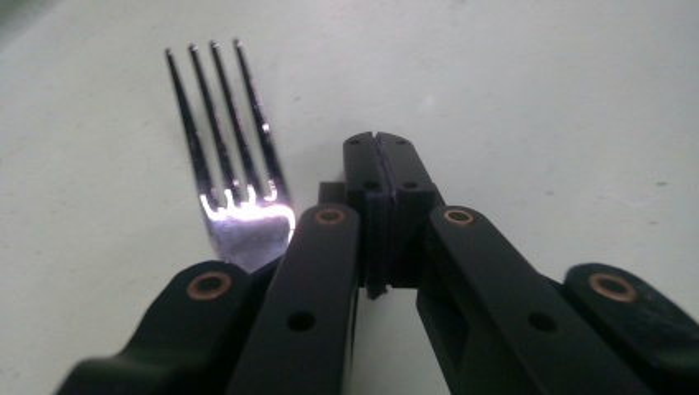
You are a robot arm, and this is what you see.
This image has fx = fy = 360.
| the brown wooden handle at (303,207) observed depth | Can't see any brown wooden handle. |
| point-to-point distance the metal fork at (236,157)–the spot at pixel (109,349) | 6.0 centimetres. |
